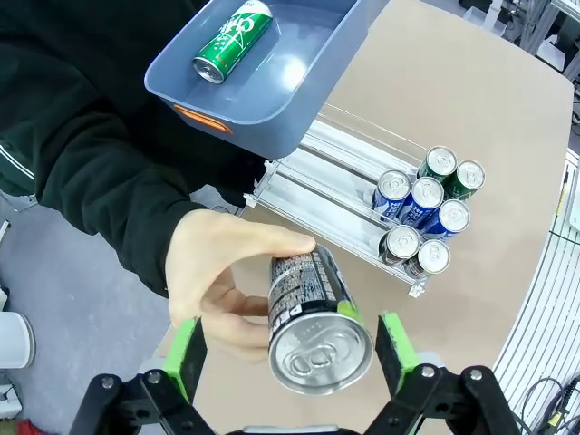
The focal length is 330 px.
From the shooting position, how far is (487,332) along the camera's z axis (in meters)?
0.52

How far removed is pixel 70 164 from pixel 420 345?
618 millimetres

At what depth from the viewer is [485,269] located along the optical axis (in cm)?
55.5

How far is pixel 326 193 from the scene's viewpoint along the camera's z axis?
63.6 centimetres

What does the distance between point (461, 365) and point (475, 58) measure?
725 mm

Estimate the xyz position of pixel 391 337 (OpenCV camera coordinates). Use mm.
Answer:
(41, 48, 123)

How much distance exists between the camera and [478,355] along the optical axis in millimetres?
516

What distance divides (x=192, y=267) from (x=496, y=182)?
25.04 inches

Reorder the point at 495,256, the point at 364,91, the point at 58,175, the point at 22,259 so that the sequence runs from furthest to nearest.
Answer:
the point at 22,259
the point at 364,91
the point at 495,256
the point at 58,175

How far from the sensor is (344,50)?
34.6 cm

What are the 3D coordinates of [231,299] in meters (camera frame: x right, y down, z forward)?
(-0.051, 0.068, 0.271)

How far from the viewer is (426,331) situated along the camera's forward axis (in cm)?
54.6

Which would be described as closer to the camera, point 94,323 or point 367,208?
point 367,208

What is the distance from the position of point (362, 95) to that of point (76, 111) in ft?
1.88

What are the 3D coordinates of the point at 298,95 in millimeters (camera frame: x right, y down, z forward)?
(7, -120, 299)

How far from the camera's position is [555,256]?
0.65 meters

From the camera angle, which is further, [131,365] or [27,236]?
[27,236]

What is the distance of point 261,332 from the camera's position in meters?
0.23

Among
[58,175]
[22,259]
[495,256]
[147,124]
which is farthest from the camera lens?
[22,259]

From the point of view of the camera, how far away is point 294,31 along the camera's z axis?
0.42 m

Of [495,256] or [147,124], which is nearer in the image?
[147,124]

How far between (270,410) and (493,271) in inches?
20.08

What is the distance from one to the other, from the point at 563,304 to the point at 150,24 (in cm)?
107.7
